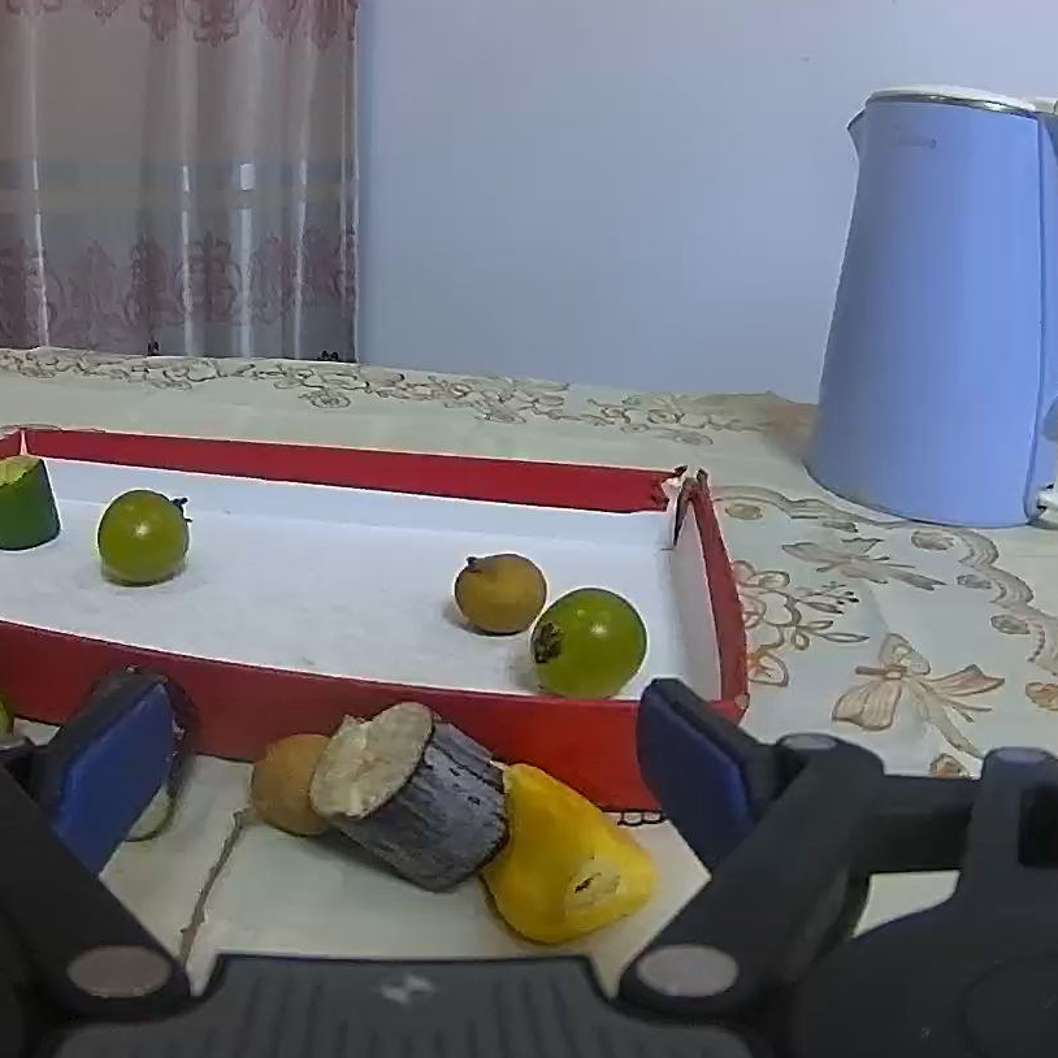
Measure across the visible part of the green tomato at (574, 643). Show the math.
Physical size ≈ 3.4 cm
Endpoints: (530, 643), (645, 643)
Size in the image = 645 − 530 = 115 px
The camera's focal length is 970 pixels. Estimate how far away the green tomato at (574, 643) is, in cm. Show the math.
Depth = focal length × physical size / size in the image = 970 × 3.4 / 115 = 28.7 cm
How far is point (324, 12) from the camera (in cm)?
140.1
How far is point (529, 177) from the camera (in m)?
1.301
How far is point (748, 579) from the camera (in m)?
0.389
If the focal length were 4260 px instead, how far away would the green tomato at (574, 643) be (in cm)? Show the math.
Depth = focal length × physical size / size in the image = 4260 × 3.4 / 115 = 125.9 cm
